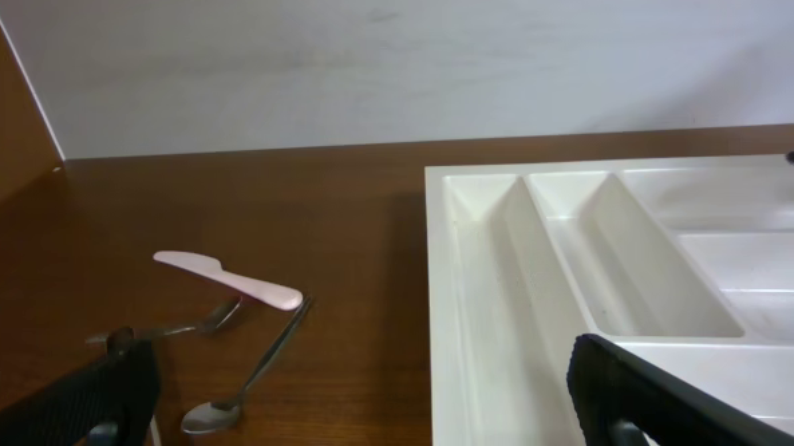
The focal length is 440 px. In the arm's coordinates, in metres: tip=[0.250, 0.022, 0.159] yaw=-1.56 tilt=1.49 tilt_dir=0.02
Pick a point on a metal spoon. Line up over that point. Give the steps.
Metal spoon: at (212, 417)
Spot straight below the gripper: below the image
Offset right in the image ≈ -0.109 m
Offset up in the image ≈ 0.099 m
Image right, in the arm's axes = (cos(yaw), sin(yaw)) = (cos(-1.56), sin(-1.56)) = (0.011, -1.000)
Image up, in the arm's axes = (-sin(yaw), cos(yaw)) = (1.000, 0.011)
Move = offset right · image right + offset up · image up = -0.109 · (0.011, -1.000) + 0.099 · (1.000, 0.011) = (0.098, 0.110) m
Goal = tip + move = (0.250, 0.022) + (0.098, 0.110) = (0.348, 0.132) m
Distance to move = √(0.098² + 0.110²) = 0.147 m
Lined up before the move (within 0.02 m)? 0.147 ≥ 0.02, so no
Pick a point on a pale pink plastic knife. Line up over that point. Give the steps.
Pale pink plastic knife: at (277, 296)
Spot straight below the gripper: below the image
Offset right in the image ≈ -0.087 m
Offset up in the image ≈ 0.208 m
Image right, in the arm's axes = (cos(yaw), sin(yaw)) = (cos(-1.56), sin(-1.56)) = (0.011, -1.000)
Image up, in the arm's axes = (-sin(yaw), cos(yaw)) = (1.000, 0.011)
Move = offset right · image right + offset up · image up = -0.087 · (0.011, -1.000) + 0.208 · (1.000, 0.011) = (0.207, 0.089) m
Goal = tip + move = (0.250, 0.022) + (0.207, 0.089) = (0.457, 0.111) m
Distance to move = √(0.207² + 0.089²) = 0.225 m
Lined up before the move (within 0.02 m)? 0.225 ≥ 0.02, so no
